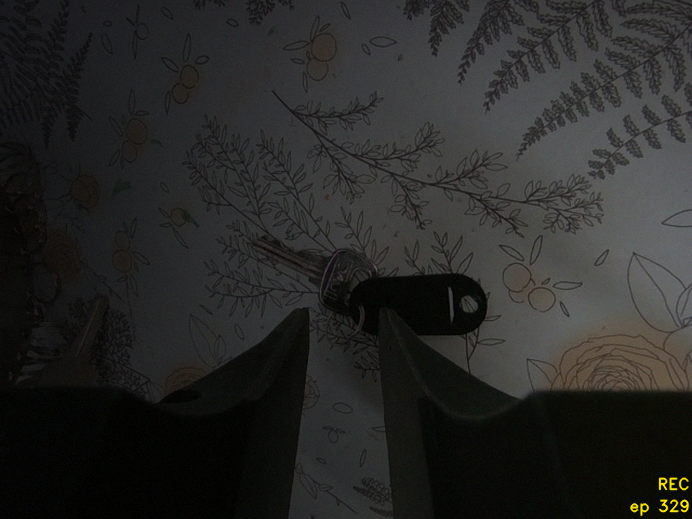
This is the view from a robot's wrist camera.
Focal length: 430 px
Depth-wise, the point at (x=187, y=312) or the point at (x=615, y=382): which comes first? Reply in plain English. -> The point at (x=615, y=382) is the nearer one.
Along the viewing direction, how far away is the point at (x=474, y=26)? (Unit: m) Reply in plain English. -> Close to 0.133 meters.
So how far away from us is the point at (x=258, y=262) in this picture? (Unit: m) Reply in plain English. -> I'd say 0.175 meters.
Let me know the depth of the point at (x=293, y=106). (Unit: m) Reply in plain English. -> Looks like 0.159 meters.
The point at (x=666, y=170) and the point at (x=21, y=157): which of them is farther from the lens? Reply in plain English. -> The point at (x=21, y=157), it's more distant.
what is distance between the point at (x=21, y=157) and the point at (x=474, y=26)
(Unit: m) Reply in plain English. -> The distance is about 0.226 meters.
